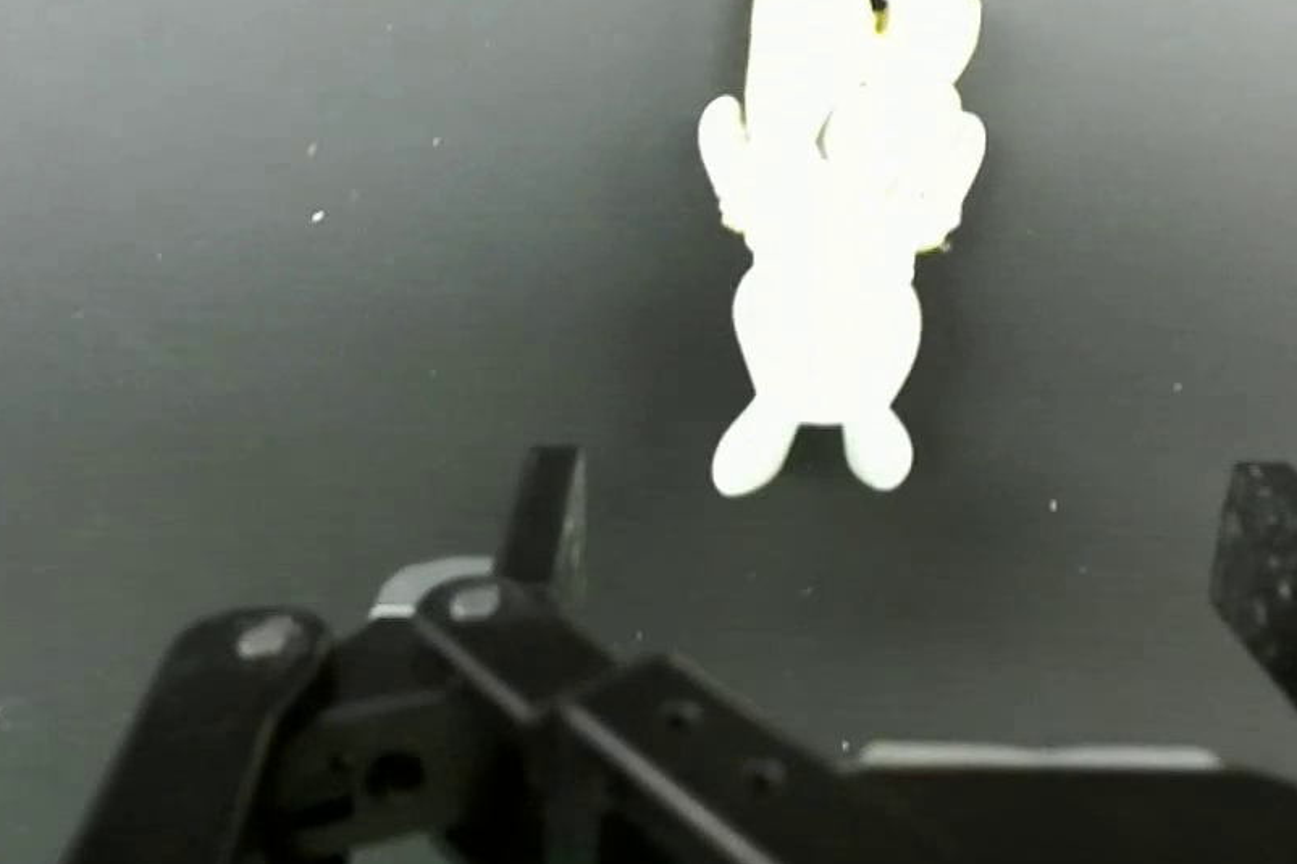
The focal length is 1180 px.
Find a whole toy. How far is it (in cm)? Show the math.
Position in the image: (834, 310)
Endpoints: (724, 225), (961, 216)
Size in the image = sqrt((961 - 724)**2 + (225 - 216)**2) = 237 px
Actual size ~ 4.4 cm
Depth = focal length * actual size / size in the image = 1180 * 4.4 / 237 = 21.9 cm
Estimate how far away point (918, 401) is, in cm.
23.8
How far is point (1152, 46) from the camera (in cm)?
21.4
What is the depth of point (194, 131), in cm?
22.7
